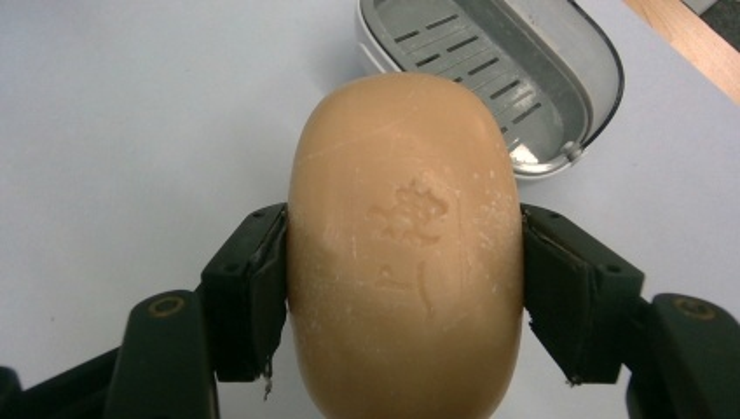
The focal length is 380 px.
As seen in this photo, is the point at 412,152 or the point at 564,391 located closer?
the point at 412,152

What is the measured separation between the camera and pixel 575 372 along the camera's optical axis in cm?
7.0

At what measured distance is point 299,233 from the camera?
7.9cm

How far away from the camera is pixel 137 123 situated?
0.673ft

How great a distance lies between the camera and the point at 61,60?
0.210 meters

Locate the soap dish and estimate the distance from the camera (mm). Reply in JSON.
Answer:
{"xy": [524, 70], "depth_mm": 199}

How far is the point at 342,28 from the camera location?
0.228 meters

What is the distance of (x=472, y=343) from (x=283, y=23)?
217 millimetres

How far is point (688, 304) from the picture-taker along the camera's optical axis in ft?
0.210

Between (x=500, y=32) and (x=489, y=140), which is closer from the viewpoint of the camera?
(x=489, y=140)

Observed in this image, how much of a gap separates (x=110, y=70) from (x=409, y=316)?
22.9 centimetres

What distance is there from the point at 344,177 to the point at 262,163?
142mm

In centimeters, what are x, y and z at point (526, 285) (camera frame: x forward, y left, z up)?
(8.5, -3.5, -1.7)

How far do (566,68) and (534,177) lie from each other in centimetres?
7.1

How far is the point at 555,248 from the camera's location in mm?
76

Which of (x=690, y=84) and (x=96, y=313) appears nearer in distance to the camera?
(x=96, y=313)

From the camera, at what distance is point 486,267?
74 mm

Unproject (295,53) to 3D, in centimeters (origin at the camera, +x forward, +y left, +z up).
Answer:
(22.2, 4.3, 9.1)
